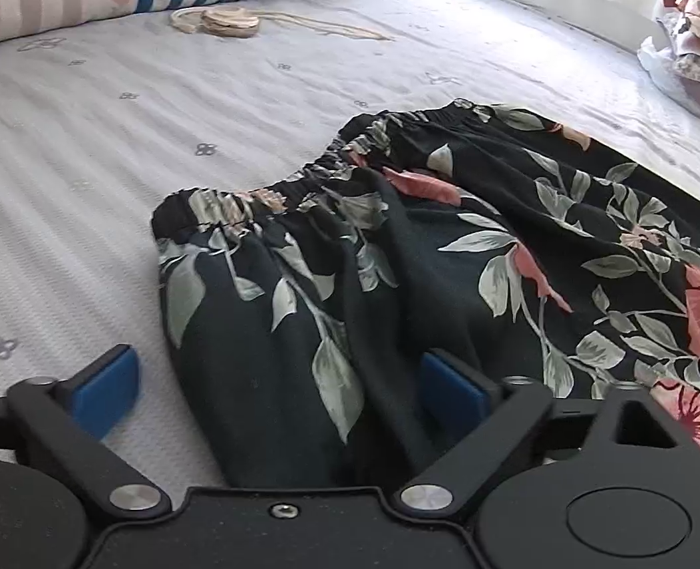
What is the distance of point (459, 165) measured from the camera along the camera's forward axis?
258mm

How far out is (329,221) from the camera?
0.21 m

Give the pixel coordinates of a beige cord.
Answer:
(233, 20)

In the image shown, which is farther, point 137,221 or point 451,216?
point 451,216

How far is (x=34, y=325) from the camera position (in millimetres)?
153

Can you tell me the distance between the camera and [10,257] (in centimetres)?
17.0

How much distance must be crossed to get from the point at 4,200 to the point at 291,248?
0.14 m

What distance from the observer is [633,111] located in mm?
645

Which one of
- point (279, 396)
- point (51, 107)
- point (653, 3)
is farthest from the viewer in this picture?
point (653, 3)

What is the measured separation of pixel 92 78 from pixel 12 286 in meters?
0.22

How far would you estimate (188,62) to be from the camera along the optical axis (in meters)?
0.36

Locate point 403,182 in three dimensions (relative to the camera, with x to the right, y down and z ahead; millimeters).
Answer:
(29, -53, 257)

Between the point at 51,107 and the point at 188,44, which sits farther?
the point at 188,44

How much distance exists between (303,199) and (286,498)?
18.1 centimetres

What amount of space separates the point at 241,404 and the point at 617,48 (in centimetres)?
160.3

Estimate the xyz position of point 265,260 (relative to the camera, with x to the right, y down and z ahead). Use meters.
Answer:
(-0.030, -0.009, 0.177)

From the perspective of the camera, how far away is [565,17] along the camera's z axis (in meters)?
1.35

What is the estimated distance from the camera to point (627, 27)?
4.098 feet
